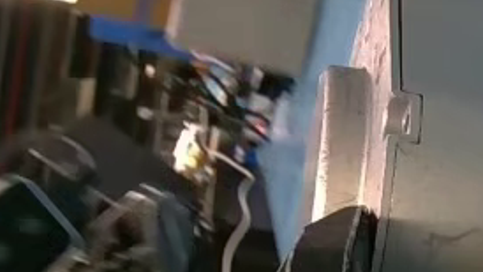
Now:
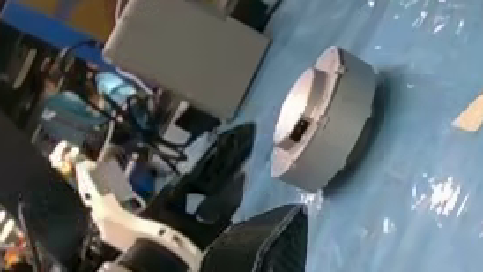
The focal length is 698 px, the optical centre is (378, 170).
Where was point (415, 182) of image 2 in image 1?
hidden
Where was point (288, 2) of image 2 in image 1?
out of view
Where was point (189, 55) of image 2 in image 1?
[249, 22]
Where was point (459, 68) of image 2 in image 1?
out of view
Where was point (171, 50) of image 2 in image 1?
[232, 21]
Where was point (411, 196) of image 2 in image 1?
hidden
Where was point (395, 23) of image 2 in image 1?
out of view
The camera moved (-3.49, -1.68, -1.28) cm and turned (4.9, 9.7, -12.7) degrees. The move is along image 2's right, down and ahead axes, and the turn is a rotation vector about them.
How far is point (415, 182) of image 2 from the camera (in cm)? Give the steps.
Match in image 1: hidden, so can't triangulate
Depth ~ 35.2 cm
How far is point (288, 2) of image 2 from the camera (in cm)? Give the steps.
Match in image 1: out of view, so can't triangulate
Depth ~ 91.3 cm
